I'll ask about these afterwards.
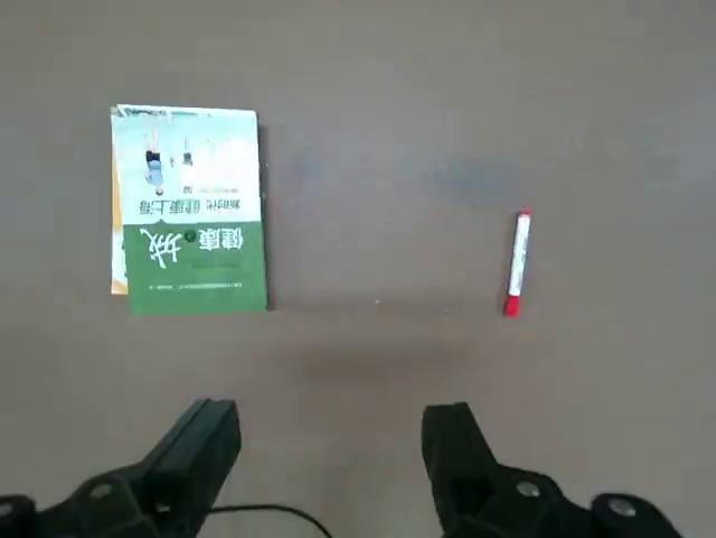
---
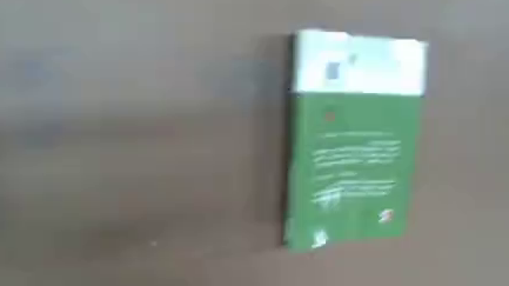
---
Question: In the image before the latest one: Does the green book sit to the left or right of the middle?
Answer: left

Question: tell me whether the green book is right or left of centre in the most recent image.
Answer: right

